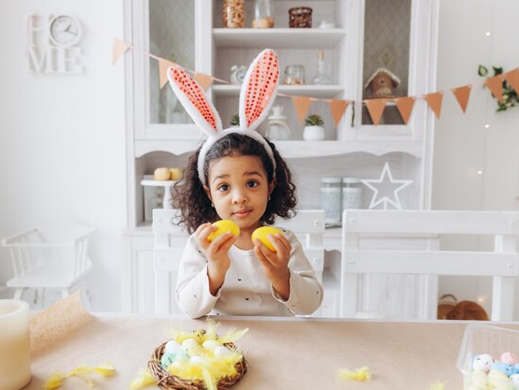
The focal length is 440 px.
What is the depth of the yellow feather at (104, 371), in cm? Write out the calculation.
Edge pixels: (93, 372), (114, 368)
Actual span ~ 2.8 cm
Span in the image = sqrt((114 - 93)**2 + (372 - 368)**2) = 21 px
Depth = focal length * actual span / span in the image = 440 * 2.8 / 21 = 58.7 cm
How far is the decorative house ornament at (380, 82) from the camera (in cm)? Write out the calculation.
Edge pixels: (365, 84), (400, 84)
Actual span ~ 15.4 cm
Span in the image = 400 - 365 = 35 px
Depth = focal length * actual span / span in the image = 440 * 15.4 / 35 = 193.6 cm
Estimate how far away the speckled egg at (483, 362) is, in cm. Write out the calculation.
Edge pixels: (472, 362), (493, 362)
Actual span ~ 2.8 cm
Span in the image = 493 - 472 = 21 px
Depth = focal length * actual span / span in the image = 440 * 2.8 / 21 = 58.7 cm
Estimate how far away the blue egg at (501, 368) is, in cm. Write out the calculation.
Edge pixels: (492, 363), (513, 372)
Actual span ~ 2.8 cm
Span in the image = sqrt((513 - 492)**2 + (372 - 363)**2) = 23 px
Depth = focal length * actual span / span in the image = 440 * 2.8 / 23 = 53.6 cm
